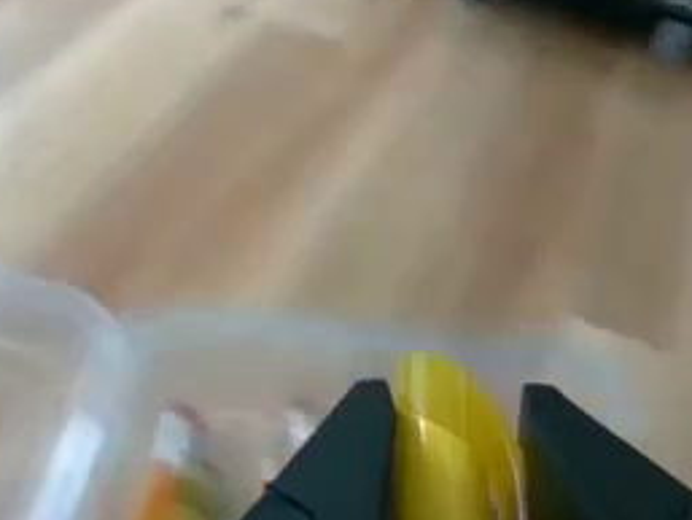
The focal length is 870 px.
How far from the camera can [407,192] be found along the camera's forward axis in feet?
1.04

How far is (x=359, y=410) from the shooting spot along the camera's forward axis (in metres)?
0.10

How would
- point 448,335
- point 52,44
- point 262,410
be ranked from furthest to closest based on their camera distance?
point 52,44 → point 448,335 → point 262,410

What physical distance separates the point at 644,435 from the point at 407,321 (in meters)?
0.08

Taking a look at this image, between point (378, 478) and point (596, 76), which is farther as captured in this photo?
point (596, 76)

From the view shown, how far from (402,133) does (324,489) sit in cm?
27.7

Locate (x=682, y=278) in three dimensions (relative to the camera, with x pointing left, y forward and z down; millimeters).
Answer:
(-117, 295, 7)

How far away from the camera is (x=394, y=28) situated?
0.40m

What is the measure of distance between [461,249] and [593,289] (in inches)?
1.82

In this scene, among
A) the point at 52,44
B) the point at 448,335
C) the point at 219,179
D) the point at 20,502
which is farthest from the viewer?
the point at 52,44

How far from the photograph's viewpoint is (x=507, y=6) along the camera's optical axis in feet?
1.40

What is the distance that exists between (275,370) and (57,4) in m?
0.23

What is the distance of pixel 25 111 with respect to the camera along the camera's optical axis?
333 mm

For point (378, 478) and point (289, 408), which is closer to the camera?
point (378, 478)

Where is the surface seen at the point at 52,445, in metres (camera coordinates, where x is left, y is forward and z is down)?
(0.076, 0.231, 0.049)

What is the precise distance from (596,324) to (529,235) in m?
0.04

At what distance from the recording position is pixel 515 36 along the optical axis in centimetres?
40.5

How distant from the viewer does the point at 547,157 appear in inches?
13.34

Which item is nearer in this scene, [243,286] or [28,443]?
[28,443]

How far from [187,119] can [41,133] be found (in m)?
0.05

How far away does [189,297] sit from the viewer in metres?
0.27

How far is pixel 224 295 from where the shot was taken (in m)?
0.28

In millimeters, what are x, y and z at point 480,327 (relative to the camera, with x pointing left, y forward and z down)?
(-43, 272, 21)
